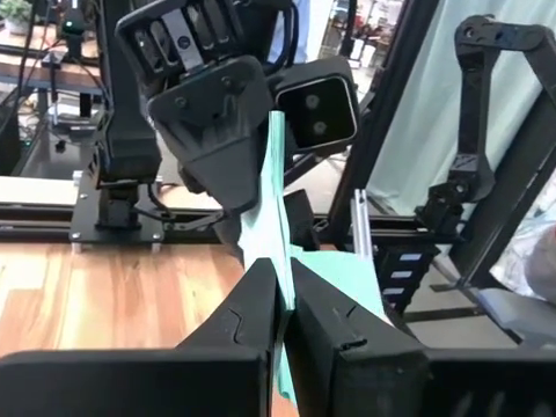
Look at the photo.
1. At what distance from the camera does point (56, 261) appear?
Approximately 463 mm
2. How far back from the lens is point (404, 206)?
Approximately 2649 mm
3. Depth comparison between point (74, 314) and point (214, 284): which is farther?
Point (214, 284)
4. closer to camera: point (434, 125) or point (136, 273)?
Point (136, 273)
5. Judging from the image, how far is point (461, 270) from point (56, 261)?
Approximately 2271 mm
